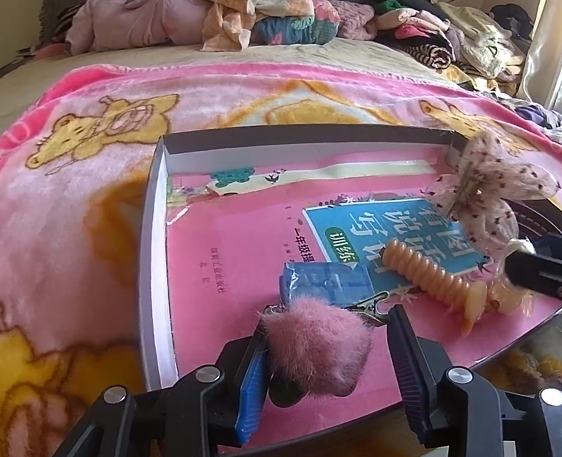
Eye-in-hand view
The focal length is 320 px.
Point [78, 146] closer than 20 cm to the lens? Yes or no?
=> No.
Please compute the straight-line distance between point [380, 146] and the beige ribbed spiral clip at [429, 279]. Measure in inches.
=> The beige ribbed spiral clip at [429, 279] lies at a distance from point [380, 146] of about 7 in.
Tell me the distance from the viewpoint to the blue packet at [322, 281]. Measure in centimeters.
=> Measured from the camera, the blue packet at [322, 281] is 14 cm away.
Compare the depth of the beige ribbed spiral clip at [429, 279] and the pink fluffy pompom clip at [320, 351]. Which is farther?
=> Looking at the beige ribbed spiral clip at [429, 279] and the pink fluffy pompom clip at [320, 351], the one further back is the beige ribbed spiral clip.
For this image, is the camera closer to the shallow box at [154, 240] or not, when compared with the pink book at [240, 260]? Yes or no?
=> Yes.
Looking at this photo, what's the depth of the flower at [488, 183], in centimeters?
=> The estimated depth of the flower at [488, 183] from the camera is 16 cm.
